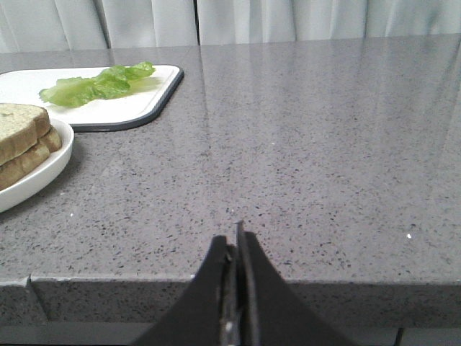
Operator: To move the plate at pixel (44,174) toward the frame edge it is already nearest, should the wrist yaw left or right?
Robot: Right
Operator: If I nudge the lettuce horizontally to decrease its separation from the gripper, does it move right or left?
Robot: Right
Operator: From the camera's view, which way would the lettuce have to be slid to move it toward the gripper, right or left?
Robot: Right
